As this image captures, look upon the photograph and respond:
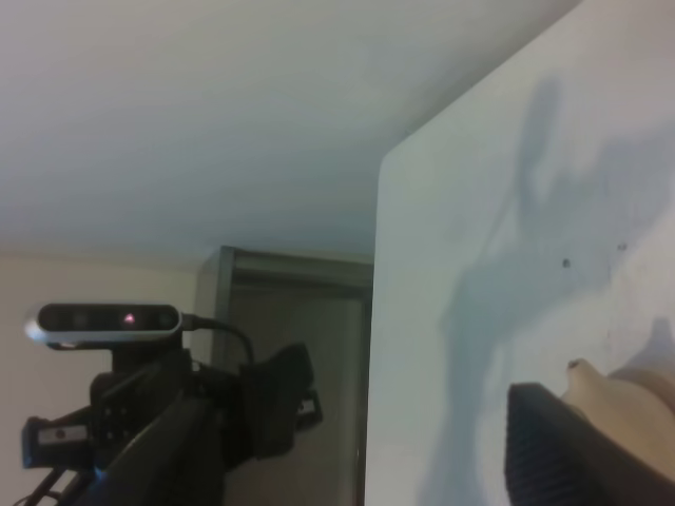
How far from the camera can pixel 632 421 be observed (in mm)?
99

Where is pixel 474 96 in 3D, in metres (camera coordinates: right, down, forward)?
(0.136, -0.160, 0.654)

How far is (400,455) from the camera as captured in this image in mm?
703

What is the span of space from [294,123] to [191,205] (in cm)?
35.2

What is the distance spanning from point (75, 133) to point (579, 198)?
617mm

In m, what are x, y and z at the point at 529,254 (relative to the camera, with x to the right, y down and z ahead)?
(0.156, 0.000, 0.530)

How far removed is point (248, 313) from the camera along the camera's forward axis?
1.480 meters

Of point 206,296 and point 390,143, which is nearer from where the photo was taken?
point 390,143

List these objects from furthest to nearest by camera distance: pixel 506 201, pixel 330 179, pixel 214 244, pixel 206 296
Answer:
pixel 206 296 > pixel 214 244 > pixel 330 179 > pixel 506 201

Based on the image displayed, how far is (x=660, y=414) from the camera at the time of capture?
34.4 centimetres

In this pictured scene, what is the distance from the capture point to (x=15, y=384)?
1278 millimetres

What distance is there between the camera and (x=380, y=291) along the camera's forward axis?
32.22 inches

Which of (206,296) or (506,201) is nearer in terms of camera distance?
(506,201)

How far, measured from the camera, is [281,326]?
4.955 feet

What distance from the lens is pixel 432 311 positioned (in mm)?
675

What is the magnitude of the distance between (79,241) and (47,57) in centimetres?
67.6

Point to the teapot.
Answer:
[618, 401]

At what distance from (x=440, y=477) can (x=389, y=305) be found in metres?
0.228
